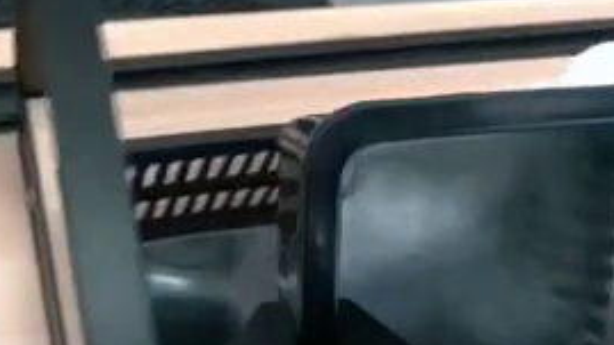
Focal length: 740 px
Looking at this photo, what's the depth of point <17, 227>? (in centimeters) 27.5cm
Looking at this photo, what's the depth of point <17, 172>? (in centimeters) 28.2cm
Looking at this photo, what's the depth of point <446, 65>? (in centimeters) 34.3cm
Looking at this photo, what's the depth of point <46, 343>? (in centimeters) 26.6cm
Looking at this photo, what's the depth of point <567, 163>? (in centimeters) 16.4cm
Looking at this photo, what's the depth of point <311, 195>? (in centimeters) 9.6cm
